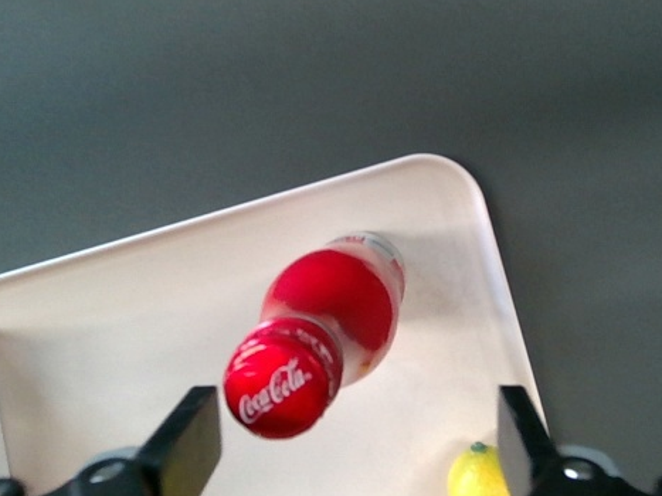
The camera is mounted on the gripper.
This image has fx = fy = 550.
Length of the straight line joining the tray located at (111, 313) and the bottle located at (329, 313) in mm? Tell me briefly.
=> Close to 198 mm.
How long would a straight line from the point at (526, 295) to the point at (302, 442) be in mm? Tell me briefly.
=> 154 mm or so.
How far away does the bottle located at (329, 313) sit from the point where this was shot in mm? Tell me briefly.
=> Estimated at 185 mm.
